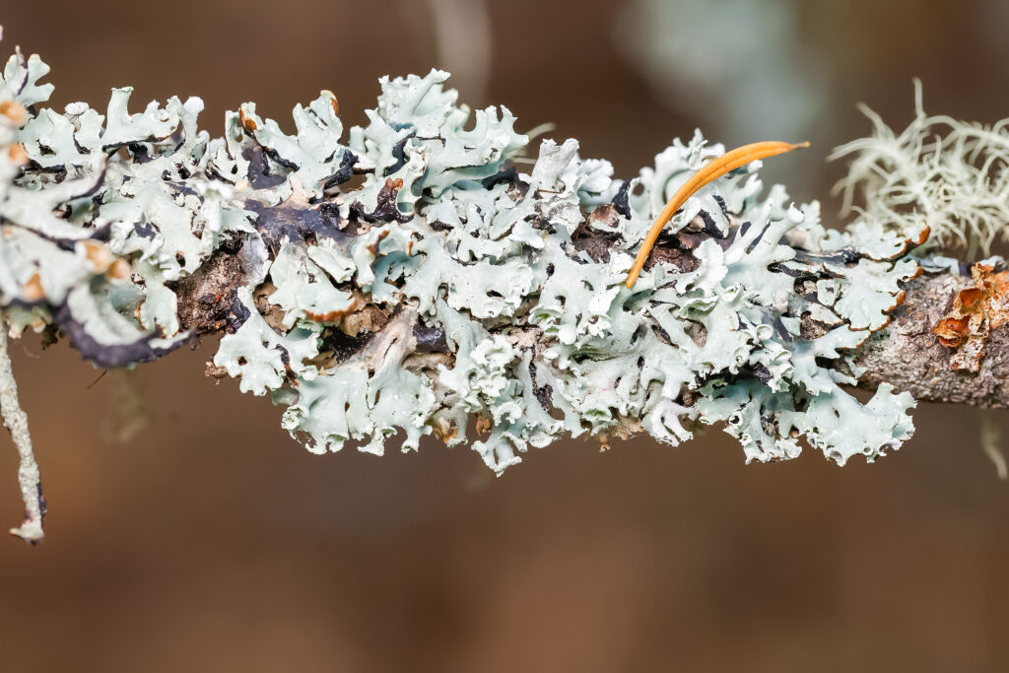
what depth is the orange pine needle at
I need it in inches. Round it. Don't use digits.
four inches

